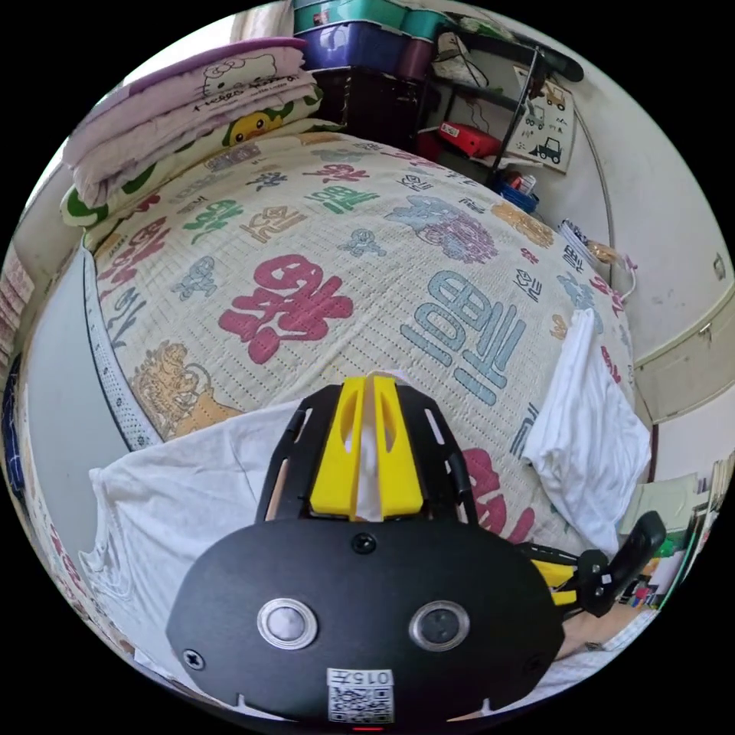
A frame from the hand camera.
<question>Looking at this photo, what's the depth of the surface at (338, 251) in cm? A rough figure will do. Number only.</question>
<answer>24</answer>
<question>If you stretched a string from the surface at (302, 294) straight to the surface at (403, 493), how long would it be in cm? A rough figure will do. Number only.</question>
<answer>21</answer>
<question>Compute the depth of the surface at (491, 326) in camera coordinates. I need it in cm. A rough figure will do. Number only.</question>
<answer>23</answer>
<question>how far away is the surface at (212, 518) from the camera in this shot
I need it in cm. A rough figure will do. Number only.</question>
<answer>13</answer>
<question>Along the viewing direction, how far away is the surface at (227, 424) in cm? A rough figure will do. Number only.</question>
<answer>16</answer>
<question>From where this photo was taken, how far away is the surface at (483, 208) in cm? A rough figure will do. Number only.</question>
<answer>36</answer>
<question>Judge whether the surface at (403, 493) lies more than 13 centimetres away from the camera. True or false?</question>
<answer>False.</answer>
